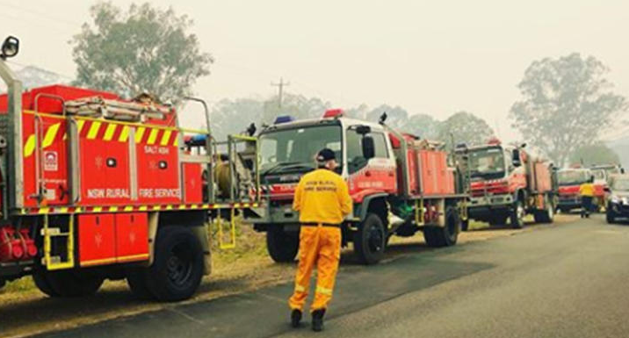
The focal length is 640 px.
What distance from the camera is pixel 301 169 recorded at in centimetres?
1158

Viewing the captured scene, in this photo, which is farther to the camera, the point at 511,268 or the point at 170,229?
the point at 511,268

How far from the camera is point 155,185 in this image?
792 cm

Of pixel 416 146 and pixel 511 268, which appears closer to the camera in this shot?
pixel 511 268

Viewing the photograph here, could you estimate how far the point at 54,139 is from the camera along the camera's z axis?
6.82 meters

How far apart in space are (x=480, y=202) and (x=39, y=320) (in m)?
15.8

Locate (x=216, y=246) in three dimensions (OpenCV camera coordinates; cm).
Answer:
(-159, 125, 1029)

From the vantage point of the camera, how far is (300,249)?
6778mm

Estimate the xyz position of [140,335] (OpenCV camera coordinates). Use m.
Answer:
(-1.73, 1.67, 6.28)

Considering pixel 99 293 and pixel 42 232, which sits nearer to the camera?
pixel 42 232

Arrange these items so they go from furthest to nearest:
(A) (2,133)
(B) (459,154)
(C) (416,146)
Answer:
(B) (459,154) → (C) (416,146) → (A) (2,133)

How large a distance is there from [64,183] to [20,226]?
25.6 inches

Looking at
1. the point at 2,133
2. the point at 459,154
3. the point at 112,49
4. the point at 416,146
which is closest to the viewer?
the point at 2,133

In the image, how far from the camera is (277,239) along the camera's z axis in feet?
41.8

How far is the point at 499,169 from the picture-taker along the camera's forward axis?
67.9ft

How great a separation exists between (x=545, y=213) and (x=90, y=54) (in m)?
33.6

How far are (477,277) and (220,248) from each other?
401cm

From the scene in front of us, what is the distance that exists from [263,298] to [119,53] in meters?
40.0

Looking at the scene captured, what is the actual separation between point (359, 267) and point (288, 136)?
2.79m

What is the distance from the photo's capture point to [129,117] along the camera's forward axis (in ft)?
25.0

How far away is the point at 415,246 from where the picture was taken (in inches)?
641

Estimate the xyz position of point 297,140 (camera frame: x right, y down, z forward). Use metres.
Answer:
(-0.33, -0.53, 12.08)

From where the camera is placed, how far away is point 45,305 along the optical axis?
8186 millimetres
